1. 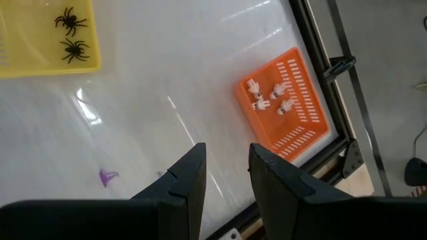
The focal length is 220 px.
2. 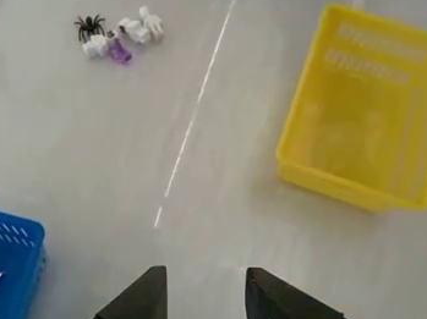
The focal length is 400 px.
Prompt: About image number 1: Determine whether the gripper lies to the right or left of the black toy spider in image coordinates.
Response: right

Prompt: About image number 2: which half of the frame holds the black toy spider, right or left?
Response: left

